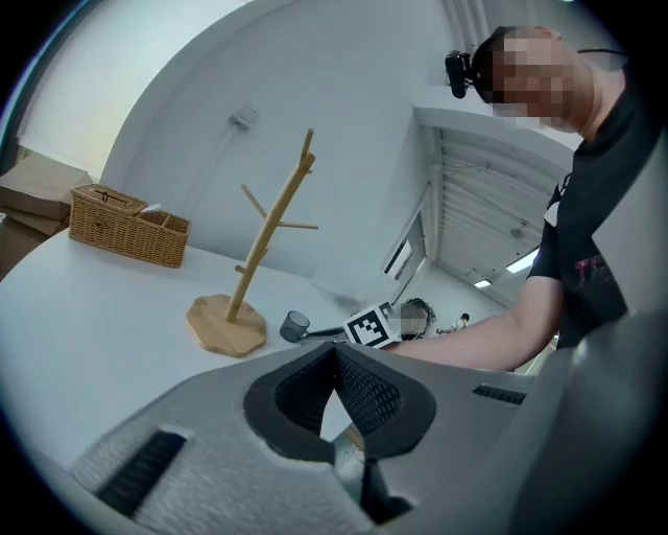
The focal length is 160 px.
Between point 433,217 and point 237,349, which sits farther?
point 433,217

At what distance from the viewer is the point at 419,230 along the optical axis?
309.9 cm

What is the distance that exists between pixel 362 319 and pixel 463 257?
4.545 m

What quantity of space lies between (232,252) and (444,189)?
111.99 inches

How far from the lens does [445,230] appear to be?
3.035 meters

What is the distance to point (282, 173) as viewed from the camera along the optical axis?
0.645 metres

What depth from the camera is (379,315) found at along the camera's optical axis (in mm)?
234

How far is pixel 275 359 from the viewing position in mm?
78

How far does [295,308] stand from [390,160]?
1310 mm

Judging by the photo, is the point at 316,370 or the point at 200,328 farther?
the point at 200,328

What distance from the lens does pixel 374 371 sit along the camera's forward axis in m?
0.067

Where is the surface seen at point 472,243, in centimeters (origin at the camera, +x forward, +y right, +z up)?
(268.9, 292.1, 44.9)

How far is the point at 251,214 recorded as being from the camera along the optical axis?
0.643 m

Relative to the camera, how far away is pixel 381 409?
5.7cm

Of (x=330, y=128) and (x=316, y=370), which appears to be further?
(x=330, y=128)

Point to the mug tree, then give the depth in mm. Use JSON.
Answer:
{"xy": [261, 251], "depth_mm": 246}

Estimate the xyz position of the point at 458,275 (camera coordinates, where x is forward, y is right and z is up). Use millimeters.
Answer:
(3707, 3460, -281)

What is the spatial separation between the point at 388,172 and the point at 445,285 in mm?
3897
